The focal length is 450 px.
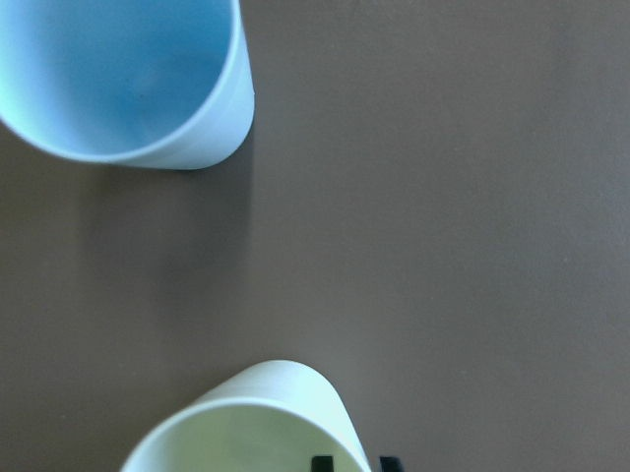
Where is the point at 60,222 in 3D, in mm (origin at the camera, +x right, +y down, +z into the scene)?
(-116, -5, 207)

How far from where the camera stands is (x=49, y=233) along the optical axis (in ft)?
0.680

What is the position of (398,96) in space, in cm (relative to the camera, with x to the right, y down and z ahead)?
(3.6, -6.1, 20.2)

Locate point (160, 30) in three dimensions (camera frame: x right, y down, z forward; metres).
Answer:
(-0.064, -0.084, 0.187)

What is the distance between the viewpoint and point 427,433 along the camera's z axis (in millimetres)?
199

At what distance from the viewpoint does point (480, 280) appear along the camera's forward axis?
199 mm

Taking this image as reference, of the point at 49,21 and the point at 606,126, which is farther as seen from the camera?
the point at 606,126

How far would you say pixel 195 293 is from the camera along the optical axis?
0.670 feet

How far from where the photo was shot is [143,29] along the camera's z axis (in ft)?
0.597

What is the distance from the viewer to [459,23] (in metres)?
0.201

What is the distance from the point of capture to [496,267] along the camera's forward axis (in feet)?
0.652

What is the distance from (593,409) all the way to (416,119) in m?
0.148

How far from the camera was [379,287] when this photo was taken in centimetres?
20.1

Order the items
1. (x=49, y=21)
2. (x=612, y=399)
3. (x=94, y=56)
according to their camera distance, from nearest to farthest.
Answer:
(x=49, y=21)
(x=94, y=56)
(x=612, y=399)

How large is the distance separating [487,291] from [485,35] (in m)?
0.113

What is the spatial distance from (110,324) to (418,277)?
140 mm

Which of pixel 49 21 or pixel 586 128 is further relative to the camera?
pixel 586 128

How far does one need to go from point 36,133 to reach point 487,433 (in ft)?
0.669

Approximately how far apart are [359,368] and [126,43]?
16.7 cm

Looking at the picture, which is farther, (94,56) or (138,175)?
(138,175)

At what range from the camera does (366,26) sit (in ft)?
0.665

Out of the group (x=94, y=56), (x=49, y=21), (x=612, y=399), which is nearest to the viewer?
(x=49, y=21)

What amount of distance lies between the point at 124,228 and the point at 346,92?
4.60 inches
